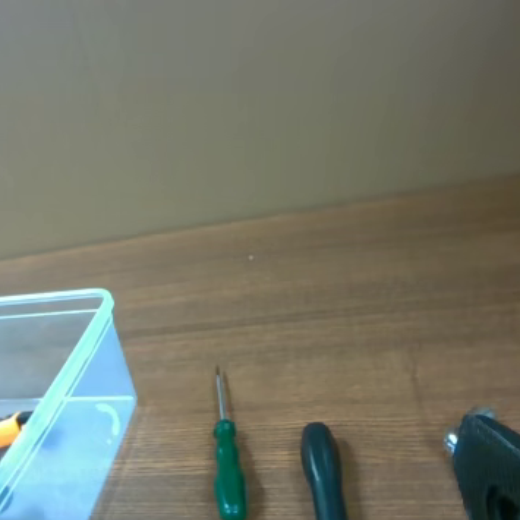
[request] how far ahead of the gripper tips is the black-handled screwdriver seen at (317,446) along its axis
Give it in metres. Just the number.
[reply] 0.143
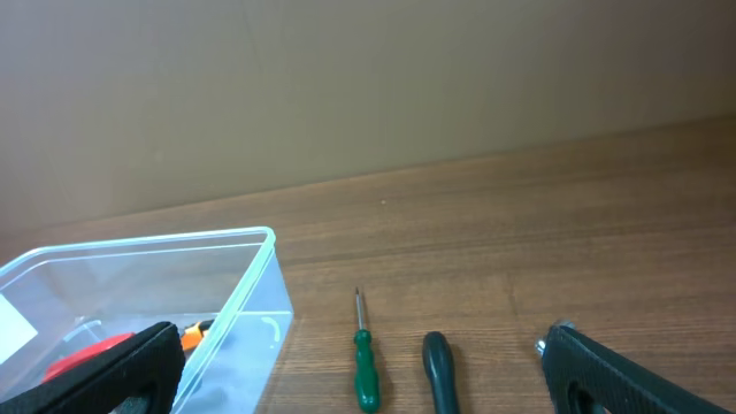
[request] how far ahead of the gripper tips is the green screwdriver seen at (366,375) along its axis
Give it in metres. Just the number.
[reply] 0.132
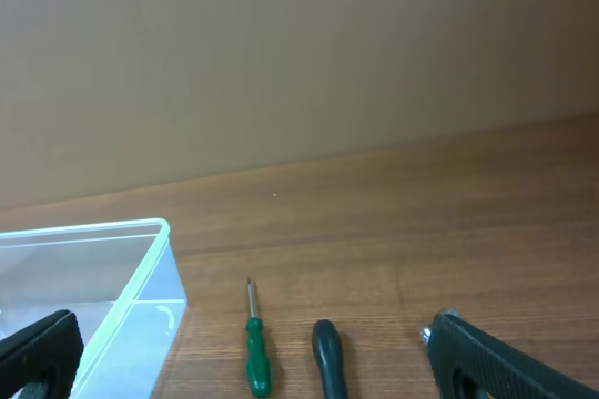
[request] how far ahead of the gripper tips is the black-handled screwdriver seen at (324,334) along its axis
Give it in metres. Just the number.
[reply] 0.146
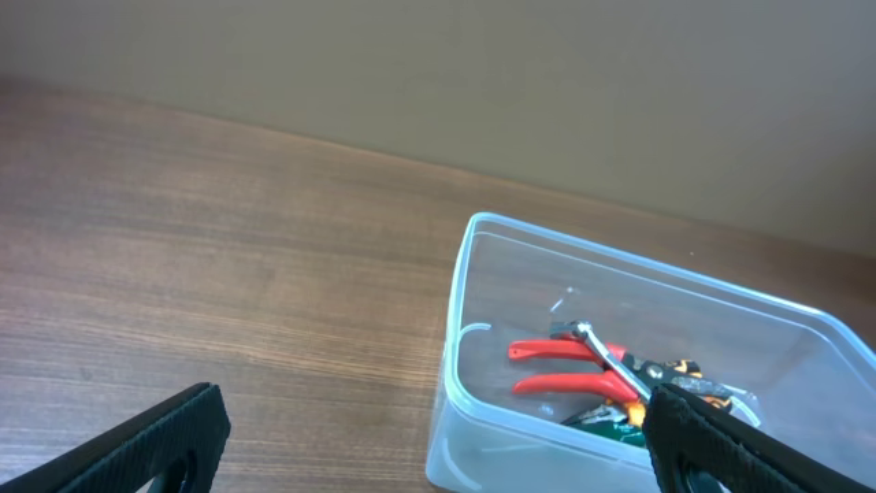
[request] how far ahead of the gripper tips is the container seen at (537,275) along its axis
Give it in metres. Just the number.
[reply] 0.257
